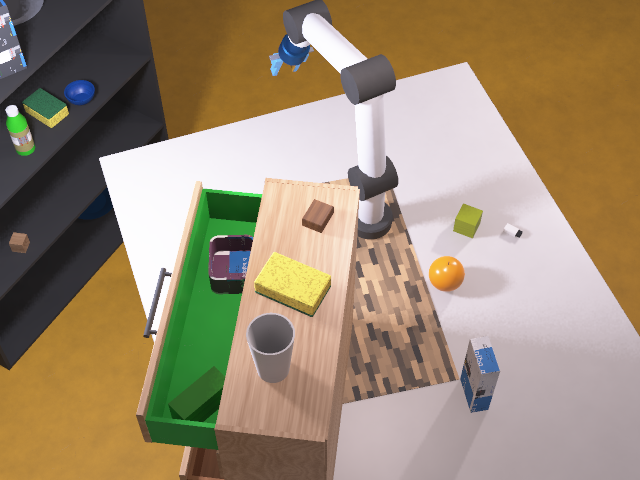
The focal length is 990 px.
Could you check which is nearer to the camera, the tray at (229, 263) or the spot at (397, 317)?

the tray at (229, 263)

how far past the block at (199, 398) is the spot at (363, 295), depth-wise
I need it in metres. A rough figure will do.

0.6 m

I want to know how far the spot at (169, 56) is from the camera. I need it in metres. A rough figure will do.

3.8 m

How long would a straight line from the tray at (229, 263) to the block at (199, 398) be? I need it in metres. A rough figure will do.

0.3 m

